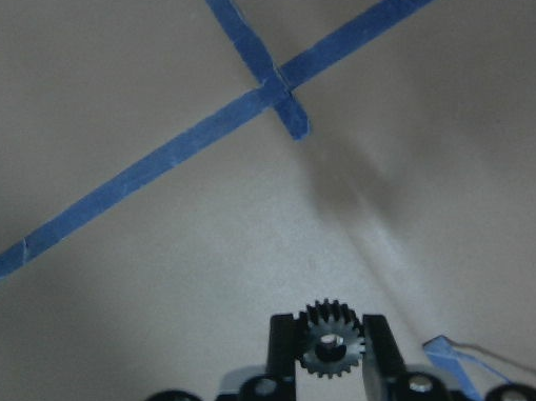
- Ignore everything else; how wide is the gear, in cm?
- 1.7 cm wide.
- Give the depth of the gear relative to the camera. Give it in cm.
- Estimated at 14.3 cm.
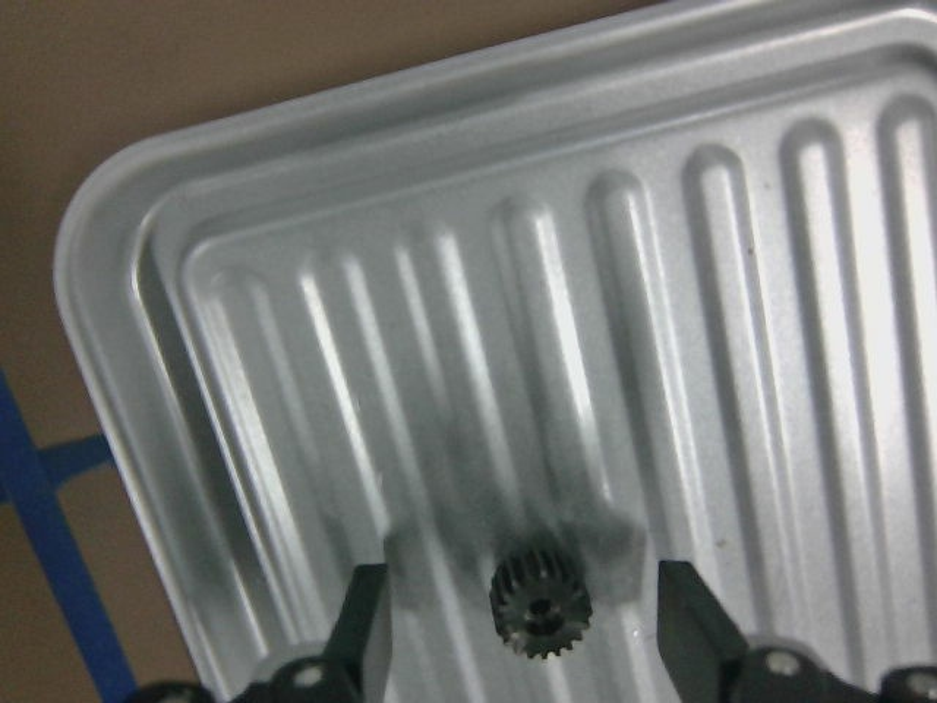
- Ignore everything else; how wide is the small black gear, in cm?
- 2.0 cm wide.
- Give the depth of the small black gear relative to the camera. Give it in cm.
- Estimated at 14.8 cm.
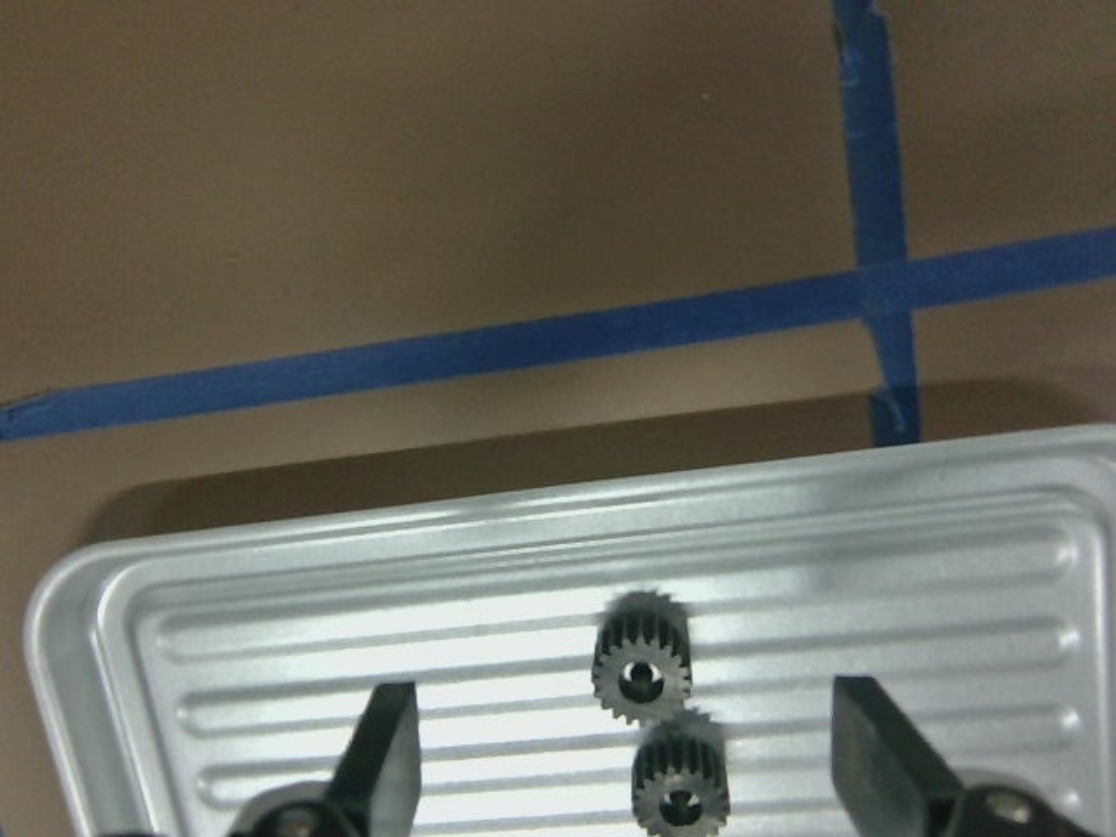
- Give the depth of the gear at column 640, row 661 relative to the camera. Give it in cm.
- Estimated at 17.3 cm.
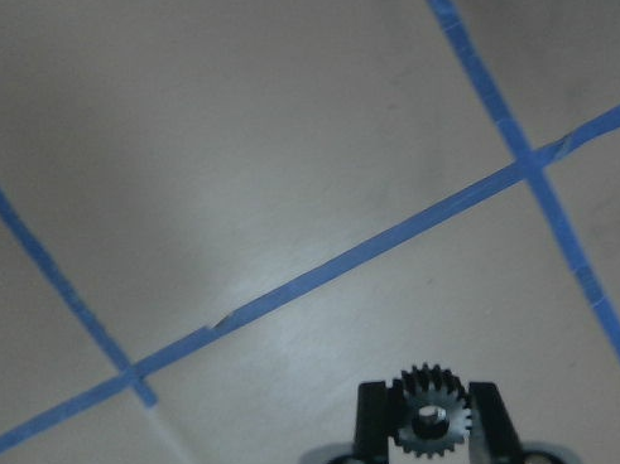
- Give the depth of the gear relative to the camera. Give it in cm.
- Estimated at 14.4 cm.
